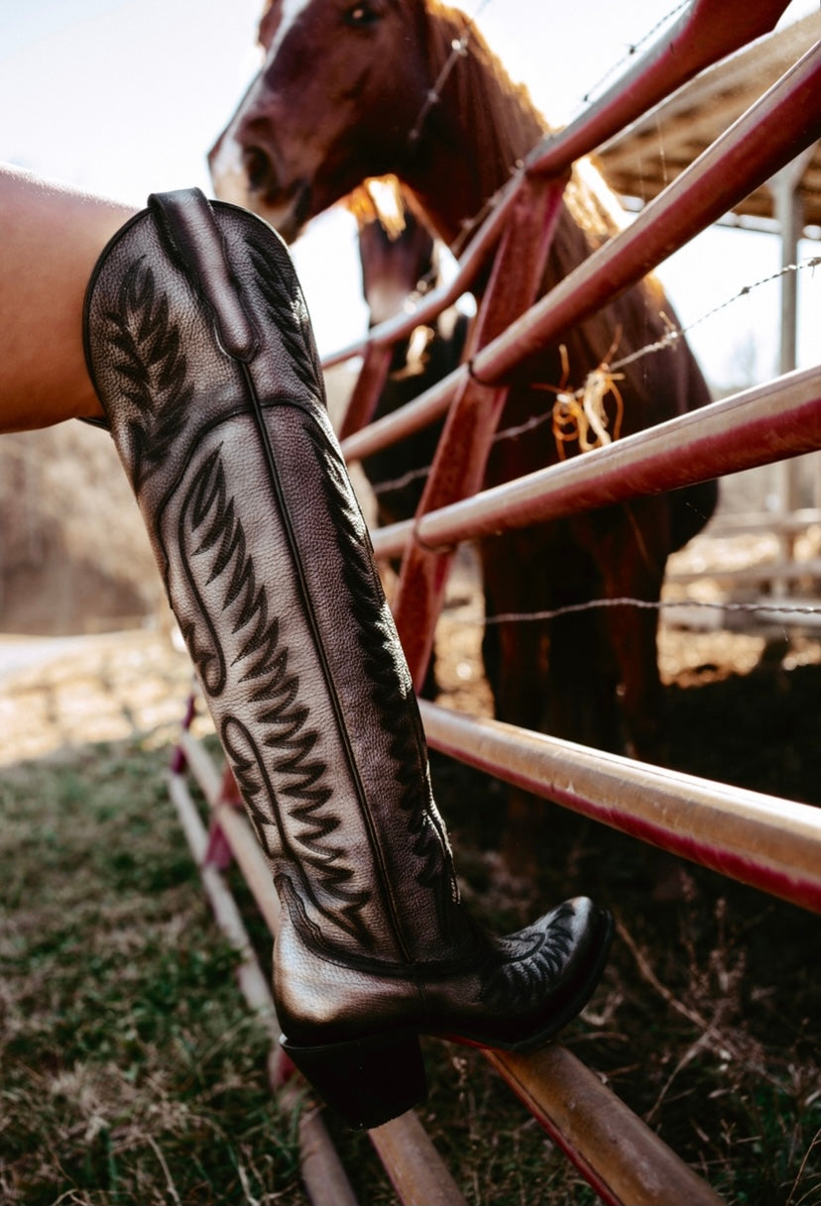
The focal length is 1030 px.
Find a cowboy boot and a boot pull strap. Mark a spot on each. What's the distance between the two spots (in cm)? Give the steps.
Cowboy boot: at (302, 661), depth ≈ 47.9 cm
Boot pull strap: at (206, 265), depth ≈ 47.3 cm
Difference in the image plane ≈ 18.7 cm
Depth difference = 47.9 - 47.3 = 0.6 cm
Distance = √(difference in the image plane² + depth difference²) = √(18.7² + 0.6²) = 18.7 cm
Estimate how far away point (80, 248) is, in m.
0.475
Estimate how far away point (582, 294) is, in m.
0.624
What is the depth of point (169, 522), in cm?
48.5
